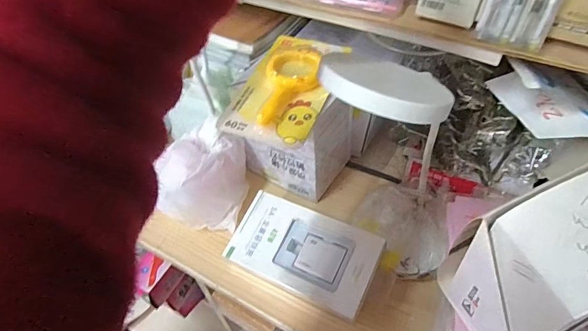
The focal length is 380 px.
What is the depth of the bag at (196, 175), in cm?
53.4
